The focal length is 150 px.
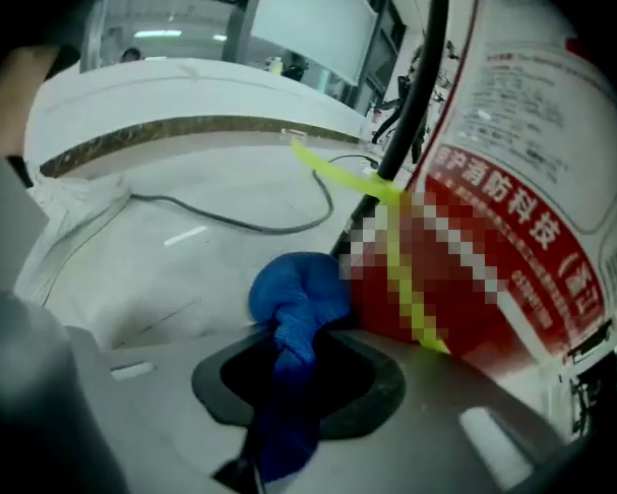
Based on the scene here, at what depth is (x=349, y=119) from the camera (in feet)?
4.17

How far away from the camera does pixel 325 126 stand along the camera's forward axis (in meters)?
1.14

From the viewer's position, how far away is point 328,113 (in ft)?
3.52

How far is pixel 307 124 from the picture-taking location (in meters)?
1.01

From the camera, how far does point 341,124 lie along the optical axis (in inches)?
49.06

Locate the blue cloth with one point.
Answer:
(296, 292)

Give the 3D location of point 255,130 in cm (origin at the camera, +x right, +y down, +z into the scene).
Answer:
(-31.4, -70.5, 77.1)

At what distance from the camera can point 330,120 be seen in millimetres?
1134

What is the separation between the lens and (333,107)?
3.492ft

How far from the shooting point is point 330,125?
3.856ft
